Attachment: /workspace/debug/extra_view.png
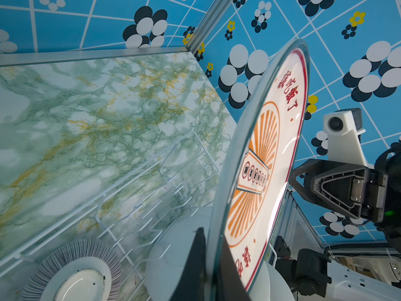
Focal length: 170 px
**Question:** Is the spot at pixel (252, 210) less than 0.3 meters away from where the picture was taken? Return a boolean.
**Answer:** true

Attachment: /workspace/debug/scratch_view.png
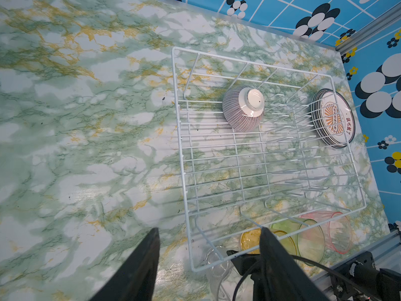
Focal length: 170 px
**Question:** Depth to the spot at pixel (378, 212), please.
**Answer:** 0.593 meters.

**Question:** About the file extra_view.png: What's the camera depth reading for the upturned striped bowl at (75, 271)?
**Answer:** Looks like 0.217 meters.

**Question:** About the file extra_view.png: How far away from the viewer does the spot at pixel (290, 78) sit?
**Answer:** Depth: 0.135 meters.

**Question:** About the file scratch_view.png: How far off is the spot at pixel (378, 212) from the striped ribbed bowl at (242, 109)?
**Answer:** About 0.668 meters, straight-line.

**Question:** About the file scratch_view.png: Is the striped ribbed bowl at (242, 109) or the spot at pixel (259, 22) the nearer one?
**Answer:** The striped ribbed bowl at (242, 109) is nearer.

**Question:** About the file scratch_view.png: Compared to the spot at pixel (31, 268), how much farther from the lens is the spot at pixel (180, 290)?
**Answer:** 0.063 meters farther.

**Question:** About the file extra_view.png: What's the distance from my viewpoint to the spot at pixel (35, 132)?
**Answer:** The spot at pixel (35, 132) sits about 0.303 meters away.

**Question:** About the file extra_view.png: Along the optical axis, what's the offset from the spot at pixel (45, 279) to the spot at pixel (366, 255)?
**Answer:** Estimated 0.422 meters.

